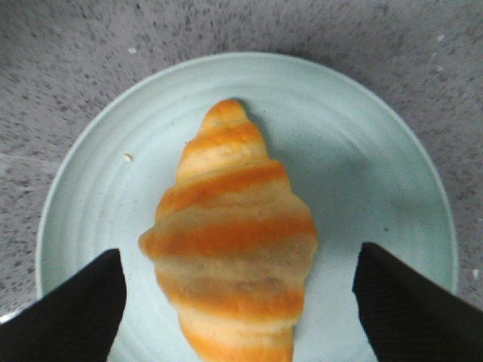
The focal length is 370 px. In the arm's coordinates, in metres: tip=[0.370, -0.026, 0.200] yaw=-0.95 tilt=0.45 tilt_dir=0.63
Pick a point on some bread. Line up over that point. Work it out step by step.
Bread: pixel (230, 241)
Where the gripper would land: (246, 255)
Gap right in the image ≈ -0.007 m
Gap up in the image ≈ 0.006 m
Image right, in the arm's axes = (cos(yaw), sin(yaw)) = (cos(-0.95), sin(-0.95)) = (0.582, -0.813)
Image up, in the arm's axes = (-sin(yaw), cos(yaw)) = (0.813, 0.582)
Move = gap right · image right + gap up · image up = -0.007 · (0.582, -0.813) + 0.006 · (0.813, 0.582) = (0.001, 0.009) m
Target = tip + move = (0.370, -0.026) + (0.001, 0.009) = (0.371, -0.017) m
Distance to move = √(0.001² + 0.009²) = 0.009 m
Lined up before the move (within 0.02 m)? 0.009 < 0.02, so yes
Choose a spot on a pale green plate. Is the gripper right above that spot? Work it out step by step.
Pale green plate: pixel (362, 142)
Where the gripper would land: (246, 255)
Gap right in the image ≈ 0.067 m
Gap up in the image ≈ 0.054 m
Image right, in the arm's axes = (cos(yaw), sin(yaw)) = (cos(-0.95), sin(-0.95)) = (0.582, -0.813)
Image up, in the arm's axes = (-sin(yaw), cos(yaw)) = (0.813, 0.582)
Move = gap right · image right + gap up · image up = 0.067 · (0.582, -0.813) + 0.054 · (0.813, 0.582) = (0.083, -0.023) m
Target = tip + move = (0.370, -0.026) + (0.083, -0.023) = (0.453, -0.049) m
Distance to move = √(0.083² + (-0.023)²) = 0.086 m
Lined up (within 0.02 m)? 0.086 ≥ 0.02, so no
